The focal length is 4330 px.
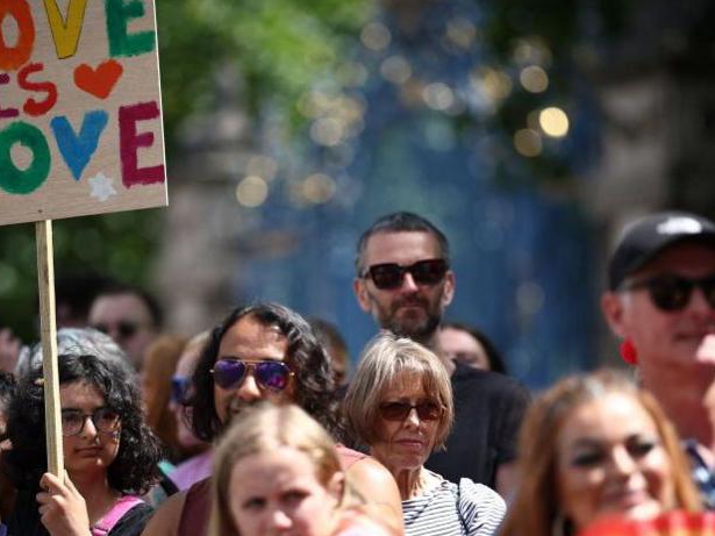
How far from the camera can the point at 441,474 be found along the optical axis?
530 inches

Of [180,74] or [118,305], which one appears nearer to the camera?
[118,305]

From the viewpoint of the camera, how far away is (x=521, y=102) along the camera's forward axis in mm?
32483

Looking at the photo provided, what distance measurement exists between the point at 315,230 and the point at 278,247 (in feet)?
3.79

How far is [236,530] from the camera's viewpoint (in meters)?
9.70

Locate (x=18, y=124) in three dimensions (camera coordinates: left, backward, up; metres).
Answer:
(0.98, -12.44, 0.41)

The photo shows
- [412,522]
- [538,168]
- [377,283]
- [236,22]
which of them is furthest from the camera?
[236,22]

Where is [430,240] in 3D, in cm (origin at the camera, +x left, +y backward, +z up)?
(-25, -1482, 10)

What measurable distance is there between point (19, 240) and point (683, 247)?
35.0 meters

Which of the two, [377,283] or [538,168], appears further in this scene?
[538,168]

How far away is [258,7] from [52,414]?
2895 cm

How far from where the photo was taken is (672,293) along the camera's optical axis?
29.8 feet

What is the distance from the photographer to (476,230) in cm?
3664

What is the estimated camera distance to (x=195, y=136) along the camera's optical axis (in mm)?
44800

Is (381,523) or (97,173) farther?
(97,173)

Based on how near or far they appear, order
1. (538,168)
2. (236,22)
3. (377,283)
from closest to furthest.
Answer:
(377,283), (538,168), (236,22)

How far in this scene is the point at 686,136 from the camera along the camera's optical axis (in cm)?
3046

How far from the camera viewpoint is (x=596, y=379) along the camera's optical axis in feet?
28.4

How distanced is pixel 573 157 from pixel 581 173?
26 cm

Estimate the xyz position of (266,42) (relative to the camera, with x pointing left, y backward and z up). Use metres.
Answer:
(0.85, -40.43, 2.11)

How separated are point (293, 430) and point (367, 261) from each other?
525cm

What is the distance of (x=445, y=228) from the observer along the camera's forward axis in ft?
120

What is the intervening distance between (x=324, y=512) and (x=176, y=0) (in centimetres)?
2901
